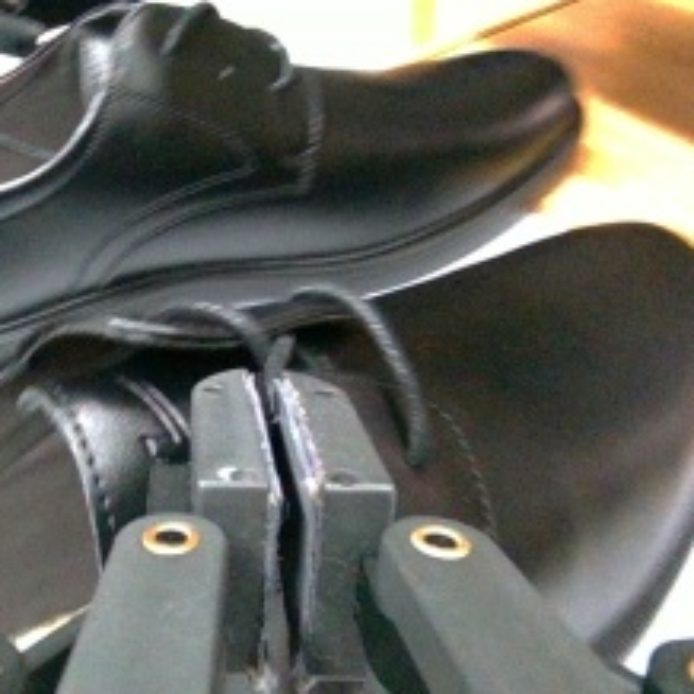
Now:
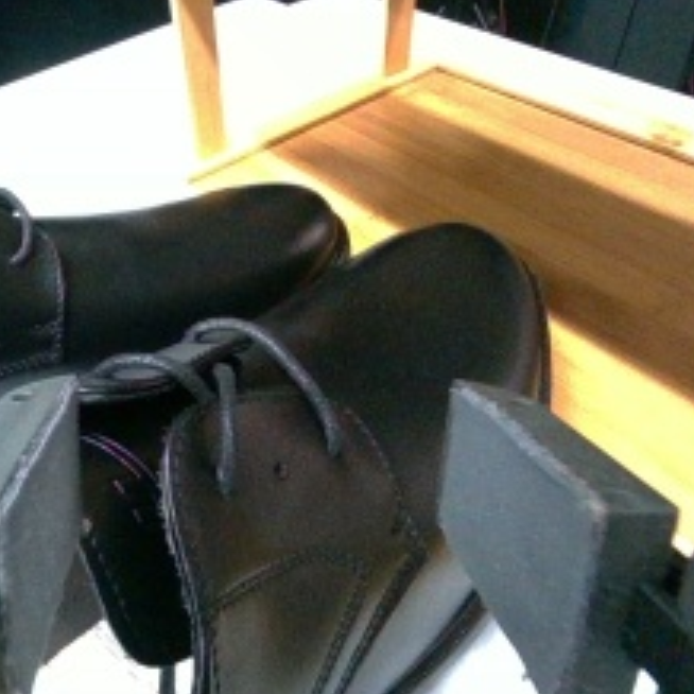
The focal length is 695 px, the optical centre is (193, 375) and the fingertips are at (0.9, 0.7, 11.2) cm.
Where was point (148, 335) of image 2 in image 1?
[388, 183]
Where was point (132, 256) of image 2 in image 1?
[379, 102]
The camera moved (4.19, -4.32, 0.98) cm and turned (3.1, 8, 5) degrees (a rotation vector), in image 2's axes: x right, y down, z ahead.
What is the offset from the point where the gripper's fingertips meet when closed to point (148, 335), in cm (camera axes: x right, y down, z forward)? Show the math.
Match in image 1: (388, 183)
Lens distortion: small
Without the rotation = (388, 183) rotated by (-3.1, -8, -5) degrees = (270, 216)
Parallax in x = 270 - 148 = 122 px
Pixels from centre = 270 - 193 = 77 px
Depth = (focal length * move right - pixels from centre * move ahead) / parallax = (695 * 4.19 - 77 * 0.98) / 122 = (2912.05 - 75.46) / 122 = 2836.59 / 122 = 23.3 cm
Right of the camera = (x - centre x) * depth / focal length = (148 - 193) * 23.3 / 695 = -1.5 cm
Down from the camera = (y - centre y) * depth / focal length = (335 - 375) * 23.3 / 695 = -1.3 cm
Offset = (right, down, depth) - fingertips = (-1.5, -1.3, 23.3) - (0.9, 0.7, 11.2) = (-2.4, -2.0, 12.1) cm
If I closed now, would that point be between the fingertips? no
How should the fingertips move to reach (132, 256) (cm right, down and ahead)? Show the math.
Match in image 1: (379, 102)
Lens distortion: small
Without the rotation = (379, 102) rotated by (-3.1, -8, -5) degrees = (254, 140)
Parallax in x = 254 - 132 = 122 px
Pixels from centre = 254 - 193 = 61 px
Depth = (focal length * move right - pixels from centre * move ahead) / parallax = (695 * 4.19 - 61 * 0.98) / 122 = (2912.05 - 59.78) / 122 = 2852.27 / 122 = 23.4 cm
Right of the camera = (x - centre x) * depth / focal length = (132 - 193) * 23.4 / 695 = -2.1 cm
Down from the camera = (y - centre y) * depth / focal length = (256 - 375) * 23.4 / 695 = -4.0 cm
Offset = (right, down, depth) - fingertips = (-2.1, -4.0, 23.4) - (0.9, 0.7, 11.2) = (-3.0, -4.7, 12.2) cm
If I closed now, would that point be between the fingertips? no
